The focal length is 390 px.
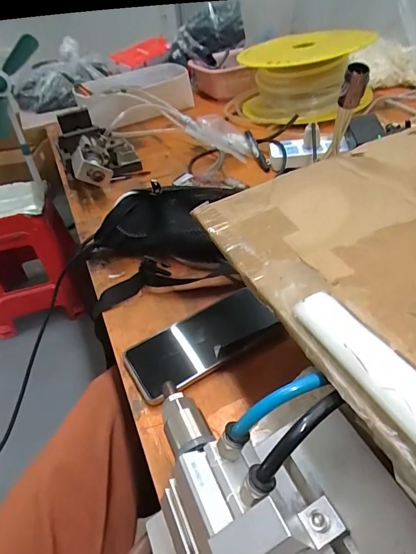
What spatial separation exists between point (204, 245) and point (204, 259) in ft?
0.085

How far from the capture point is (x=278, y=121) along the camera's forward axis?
86.7 cm

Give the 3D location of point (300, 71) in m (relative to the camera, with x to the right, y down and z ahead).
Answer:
(0.192, -0.430, 0.810)

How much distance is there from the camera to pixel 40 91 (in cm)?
146.8

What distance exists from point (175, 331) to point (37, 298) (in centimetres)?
127.5

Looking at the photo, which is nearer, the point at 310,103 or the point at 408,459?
the point at 408,459

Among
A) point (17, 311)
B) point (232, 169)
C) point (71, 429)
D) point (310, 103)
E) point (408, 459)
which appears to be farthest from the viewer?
point (17, 311)

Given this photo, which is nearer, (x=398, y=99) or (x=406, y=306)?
(x=406, y=306)

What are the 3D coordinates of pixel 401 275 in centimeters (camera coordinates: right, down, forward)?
(12.6, -0.1, 25.4)

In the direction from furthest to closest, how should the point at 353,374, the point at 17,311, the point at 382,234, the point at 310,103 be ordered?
the point at 17,311 > the point at 310,103 > the point at 382,234 > the point at 353,374

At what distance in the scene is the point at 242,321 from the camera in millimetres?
448

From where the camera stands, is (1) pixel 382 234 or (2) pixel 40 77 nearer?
(1) pixel 382 234

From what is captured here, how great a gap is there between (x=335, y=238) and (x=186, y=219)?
0.834 ft

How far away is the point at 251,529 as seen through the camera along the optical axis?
185 mm

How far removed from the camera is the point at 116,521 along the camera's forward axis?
42.2 centimetres

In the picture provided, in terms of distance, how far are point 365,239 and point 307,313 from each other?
0.102m

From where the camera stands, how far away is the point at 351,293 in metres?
0.253

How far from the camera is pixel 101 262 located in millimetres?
564

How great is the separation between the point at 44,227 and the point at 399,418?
1.433 meters

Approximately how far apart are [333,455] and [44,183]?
5.450 feet

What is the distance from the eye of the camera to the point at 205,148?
820mm

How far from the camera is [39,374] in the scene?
69.56 inches

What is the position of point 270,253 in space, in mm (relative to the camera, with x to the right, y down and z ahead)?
(48, -18, 300)
